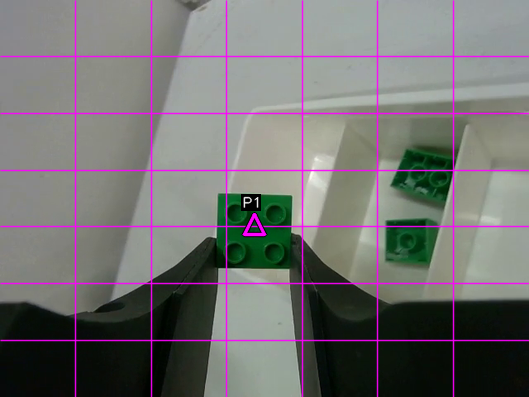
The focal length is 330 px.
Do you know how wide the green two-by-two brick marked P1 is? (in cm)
3.1 cm
